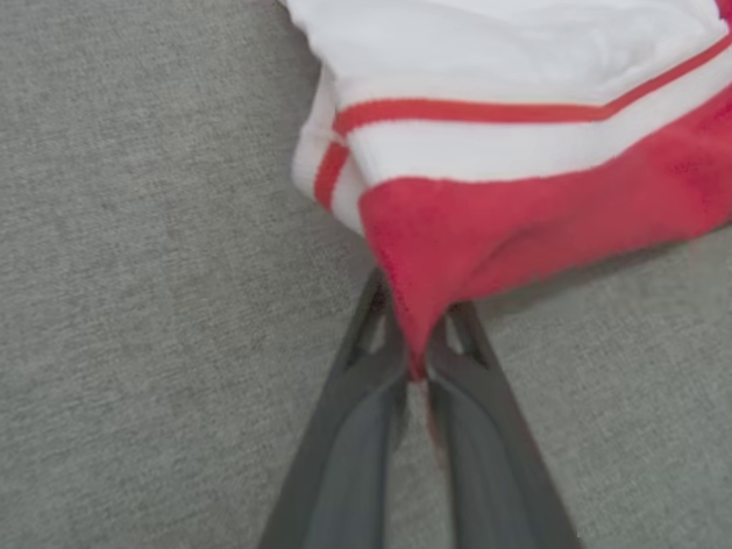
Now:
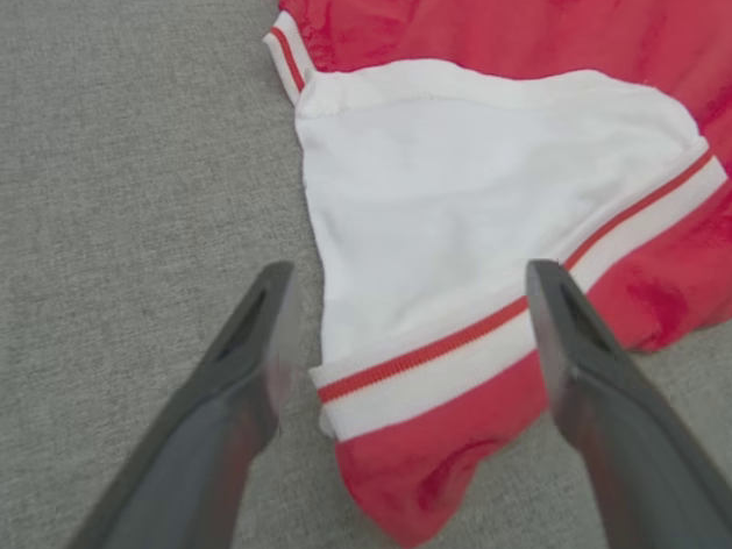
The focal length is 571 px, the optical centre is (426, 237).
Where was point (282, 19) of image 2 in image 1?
out of view
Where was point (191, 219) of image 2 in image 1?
[155, 107]
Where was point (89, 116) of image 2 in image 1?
out of view
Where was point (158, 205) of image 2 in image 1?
[117, 91]
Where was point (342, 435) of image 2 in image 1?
moved
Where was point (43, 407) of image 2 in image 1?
out of view
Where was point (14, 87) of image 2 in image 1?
out of view
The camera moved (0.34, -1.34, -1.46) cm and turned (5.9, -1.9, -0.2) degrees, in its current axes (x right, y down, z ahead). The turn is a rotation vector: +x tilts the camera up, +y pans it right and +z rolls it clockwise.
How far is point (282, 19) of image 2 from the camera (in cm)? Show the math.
In image 1: out of view, so can't triangulate
Depth ≈ 21.5 cm
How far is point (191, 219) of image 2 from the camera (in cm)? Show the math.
In image 1: (155, 107)
Lens distortion: small
Corrected for the turn = (155, 107) rotated by (-5.9, 1.9, 0.2) degrees = (183, 168)
Disparity in y = 168 - 219 = -51 px
Pixels from centre = 168 - 237 = -69 px
Depth = (focal length · move down - pixels from centre · move ahead) / disparity = (571 · (-1.34) - (-69) · (-1.46)) / (-51) = (-765.14 - 100.74) / (-51) = -865.88 / (-51) = 17.0 cm
